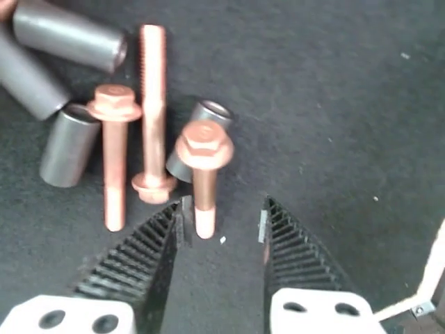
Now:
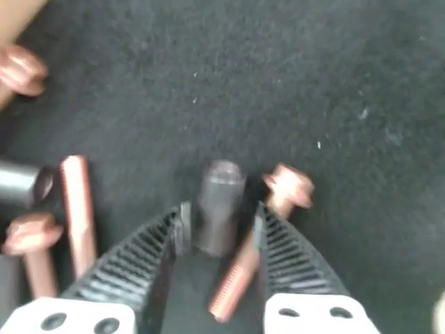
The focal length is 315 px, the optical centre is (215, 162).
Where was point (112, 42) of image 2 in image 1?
out of view
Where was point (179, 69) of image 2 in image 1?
out of view
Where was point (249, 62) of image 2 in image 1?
out of view
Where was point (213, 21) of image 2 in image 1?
out of view
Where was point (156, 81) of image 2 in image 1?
out of view
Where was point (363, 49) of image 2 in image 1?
out of view
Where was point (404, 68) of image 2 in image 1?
out of view
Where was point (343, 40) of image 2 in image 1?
out of view
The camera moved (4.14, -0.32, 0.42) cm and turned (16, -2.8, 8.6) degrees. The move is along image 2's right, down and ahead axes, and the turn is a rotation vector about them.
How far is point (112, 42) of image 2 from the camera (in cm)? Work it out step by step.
Match in image 1: out of view, so can't triangulate
Depth ≈ 11.7 cm
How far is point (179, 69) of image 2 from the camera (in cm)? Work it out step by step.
Match in image 1: out of view, so can't triangulate
Depth ≈ 12.0 cm
